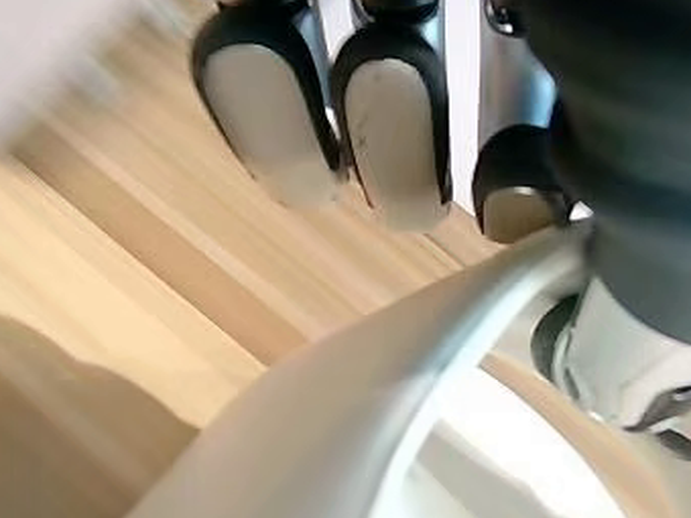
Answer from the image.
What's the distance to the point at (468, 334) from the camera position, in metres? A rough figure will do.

Around 0.08 m.

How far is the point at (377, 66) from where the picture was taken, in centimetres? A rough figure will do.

Maybe 8 cm.

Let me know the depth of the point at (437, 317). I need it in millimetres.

84 mm or so.

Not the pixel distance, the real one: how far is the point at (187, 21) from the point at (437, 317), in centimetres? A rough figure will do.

approx 11 cm

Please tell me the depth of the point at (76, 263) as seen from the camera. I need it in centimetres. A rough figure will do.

Depth: 14 cm.

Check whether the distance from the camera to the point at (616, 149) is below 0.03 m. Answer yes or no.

No.

